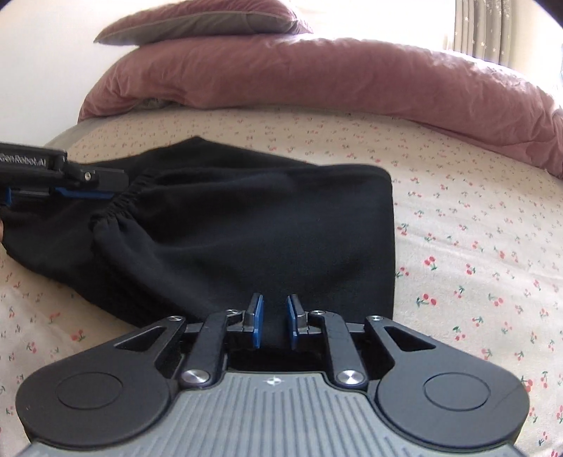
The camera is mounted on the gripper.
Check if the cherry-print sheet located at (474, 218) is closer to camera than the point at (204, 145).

yes

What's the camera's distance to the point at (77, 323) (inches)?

6.7 in

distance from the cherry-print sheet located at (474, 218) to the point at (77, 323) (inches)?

17.1 in

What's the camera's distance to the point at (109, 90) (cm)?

54.7 cm

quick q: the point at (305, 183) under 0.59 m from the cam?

yes

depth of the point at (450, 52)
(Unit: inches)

15.6 in

